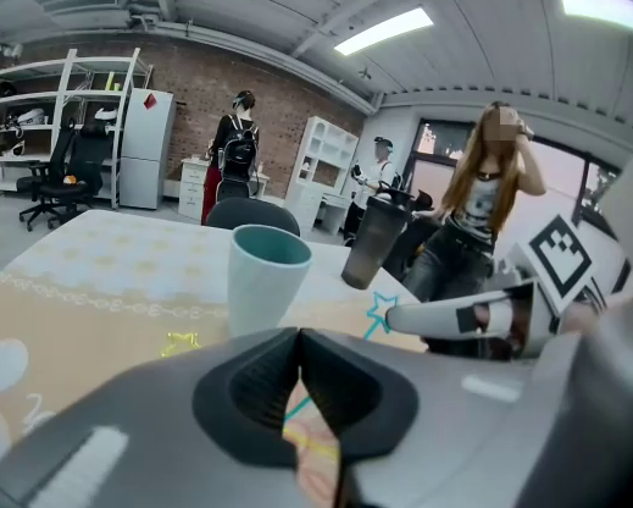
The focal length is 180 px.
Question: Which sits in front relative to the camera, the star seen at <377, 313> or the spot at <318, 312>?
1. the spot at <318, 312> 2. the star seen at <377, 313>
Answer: 1. the spot at <318, 312>

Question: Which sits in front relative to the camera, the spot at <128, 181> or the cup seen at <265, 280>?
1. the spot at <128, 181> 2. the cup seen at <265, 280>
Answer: 2. the cup seen at <265, 280>

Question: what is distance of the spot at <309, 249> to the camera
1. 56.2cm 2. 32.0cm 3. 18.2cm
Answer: 3. 18.2cm

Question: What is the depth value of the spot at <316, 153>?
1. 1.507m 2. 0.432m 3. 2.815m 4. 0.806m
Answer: 3. 2.815m

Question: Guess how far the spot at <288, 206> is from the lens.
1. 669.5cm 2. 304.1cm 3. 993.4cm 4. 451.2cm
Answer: 2. 304.1cm

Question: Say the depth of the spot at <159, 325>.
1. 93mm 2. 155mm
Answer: 2. 155mm

